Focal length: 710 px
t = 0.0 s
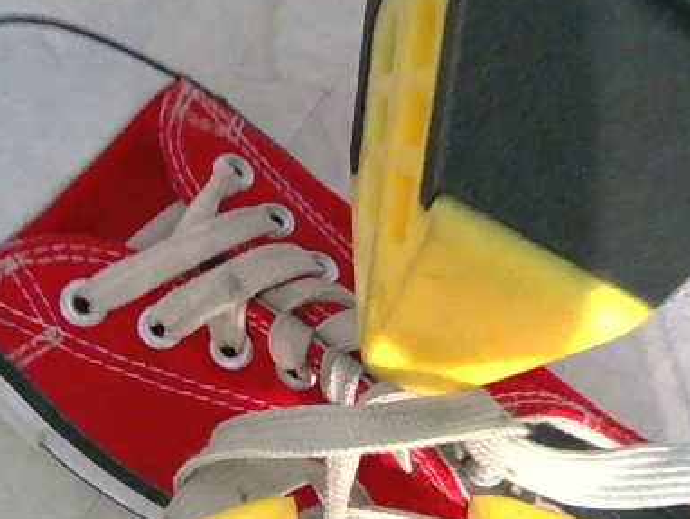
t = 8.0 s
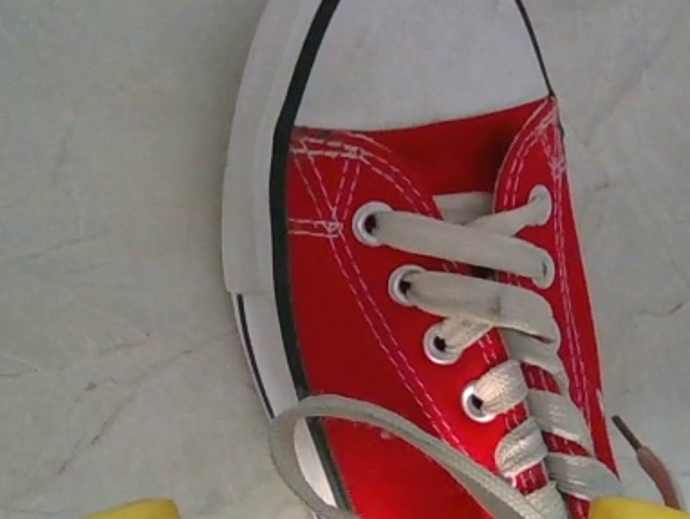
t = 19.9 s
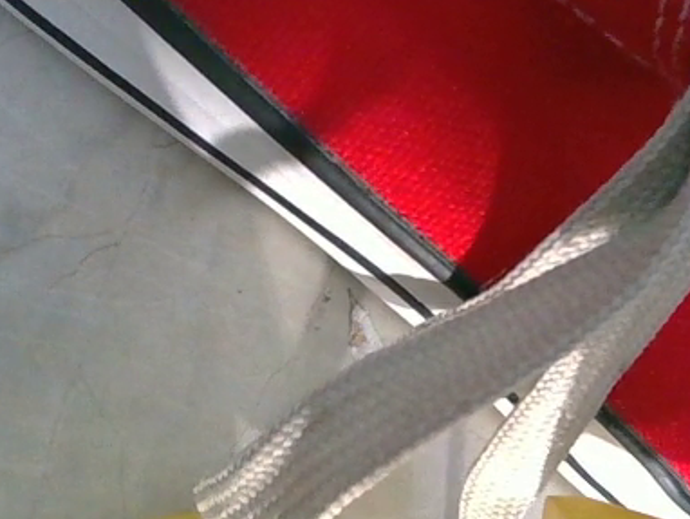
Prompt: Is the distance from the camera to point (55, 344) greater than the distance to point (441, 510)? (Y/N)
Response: N

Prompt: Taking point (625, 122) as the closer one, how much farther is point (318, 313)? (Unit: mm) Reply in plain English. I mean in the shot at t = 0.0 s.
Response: Just about 64 millimeters.

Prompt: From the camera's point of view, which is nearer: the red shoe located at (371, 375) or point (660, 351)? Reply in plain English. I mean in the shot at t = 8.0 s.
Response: The red shoe located at (371, 375) is the nearer one.

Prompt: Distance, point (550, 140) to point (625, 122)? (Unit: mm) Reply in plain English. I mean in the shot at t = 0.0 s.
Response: I get 10 millimeters.

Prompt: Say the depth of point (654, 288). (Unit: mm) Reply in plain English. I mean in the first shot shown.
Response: I'd say 91 millimeters.

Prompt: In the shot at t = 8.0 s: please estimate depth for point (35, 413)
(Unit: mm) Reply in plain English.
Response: That's 156 millimeters.

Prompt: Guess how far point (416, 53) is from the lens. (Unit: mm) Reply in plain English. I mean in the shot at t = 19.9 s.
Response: Close to 72 millimeters.

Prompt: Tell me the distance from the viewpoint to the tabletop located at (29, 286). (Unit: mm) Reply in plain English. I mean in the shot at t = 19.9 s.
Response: Its depth is about 86 millimeters.

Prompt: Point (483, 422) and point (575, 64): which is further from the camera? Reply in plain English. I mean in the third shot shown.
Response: The farther one is point (483, 422).

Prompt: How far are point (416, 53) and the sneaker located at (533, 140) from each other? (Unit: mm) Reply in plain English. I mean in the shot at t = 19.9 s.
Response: 15 millimeters

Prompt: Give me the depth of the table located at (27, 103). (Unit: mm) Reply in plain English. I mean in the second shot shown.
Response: Its depth is about 159 millimeters.

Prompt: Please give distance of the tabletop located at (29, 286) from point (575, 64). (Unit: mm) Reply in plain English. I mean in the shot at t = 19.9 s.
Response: Estimated: 68 millimeters.

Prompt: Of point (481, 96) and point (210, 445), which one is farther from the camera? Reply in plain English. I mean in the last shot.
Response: Point (210, 445), I'd say.

